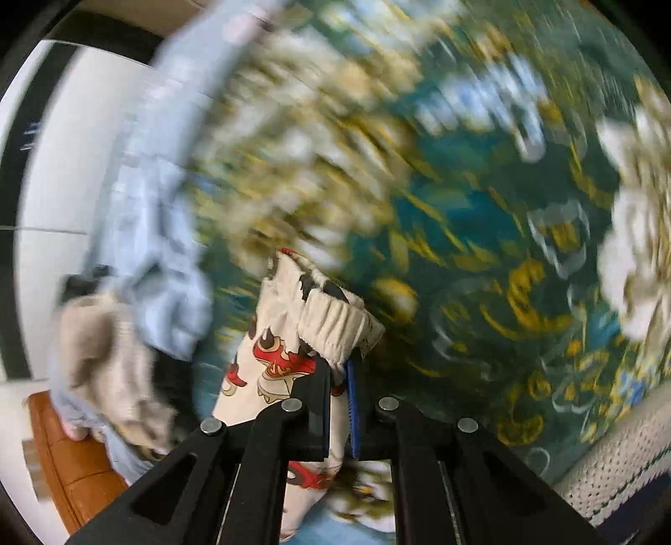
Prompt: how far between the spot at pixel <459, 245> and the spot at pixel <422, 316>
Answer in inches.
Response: ~2.3 inches

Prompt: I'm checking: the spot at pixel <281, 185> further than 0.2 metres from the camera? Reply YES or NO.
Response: YES

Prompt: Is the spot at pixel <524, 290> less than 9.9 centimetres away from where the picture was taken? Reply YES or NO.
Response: NO

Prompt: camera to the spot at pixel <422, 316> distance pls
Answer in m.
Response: ~0.179 metres

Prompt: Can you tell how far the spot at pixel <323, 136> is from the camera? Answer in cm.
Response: ~22.1 centimetres

